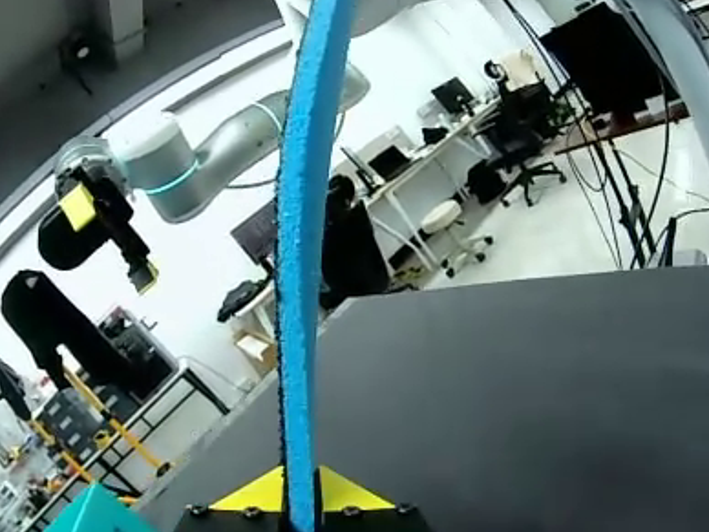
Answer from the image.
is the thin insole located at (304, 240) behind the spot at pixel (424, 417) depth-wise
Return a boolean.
False
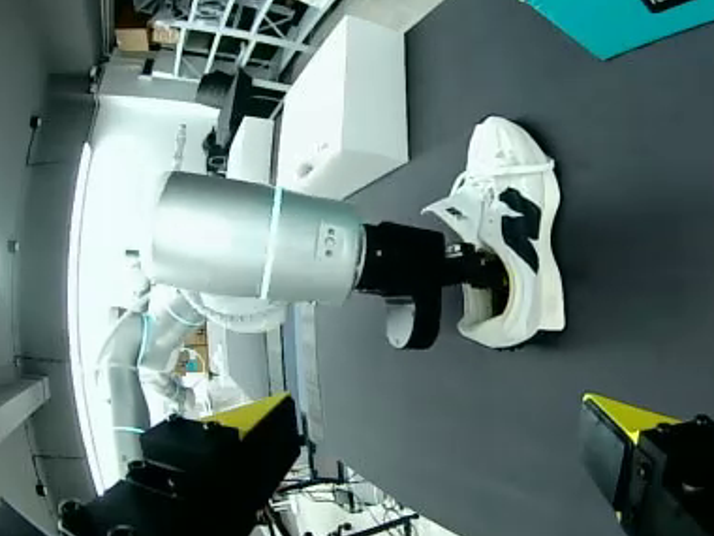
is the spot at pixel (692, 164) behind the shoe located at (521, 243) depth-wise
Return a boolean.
False
